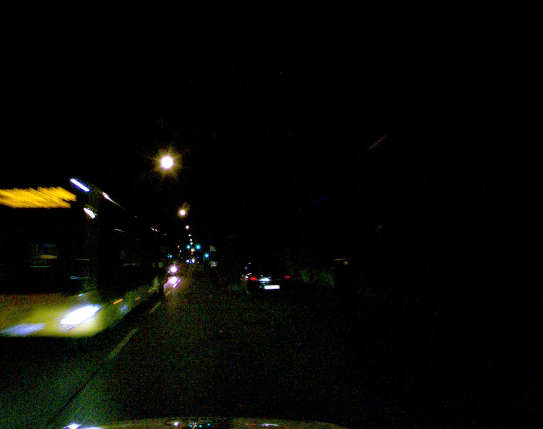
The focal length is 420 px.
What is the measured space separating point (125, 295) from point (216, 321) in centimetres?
237

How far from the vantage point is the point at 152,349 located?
692cm

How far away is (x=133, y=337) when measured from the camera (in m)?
7.89

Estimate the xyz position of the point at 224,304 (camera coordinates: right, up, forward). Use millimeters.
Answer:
(-1601, -3023, 14200)

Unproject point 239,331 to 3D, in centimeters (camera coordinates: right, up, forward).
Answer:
(-69, -248, 900)

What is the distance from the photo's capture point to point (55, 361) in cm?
598

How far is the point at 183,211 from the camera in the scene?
5862 cm

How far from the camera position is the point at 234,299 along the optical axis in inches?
638

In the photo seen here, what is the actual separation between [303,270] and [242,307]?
35.2 ft

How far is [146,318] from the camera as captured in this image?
1059 centimetres

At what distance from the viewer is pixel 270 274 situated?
15.7 meters

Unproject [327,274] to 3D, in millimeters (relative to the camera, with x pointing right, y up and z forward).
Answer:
(2436, -2667, 19582)

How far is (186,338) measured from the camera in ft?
26.2

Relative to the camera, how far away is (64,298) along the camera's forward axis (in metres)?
7.04
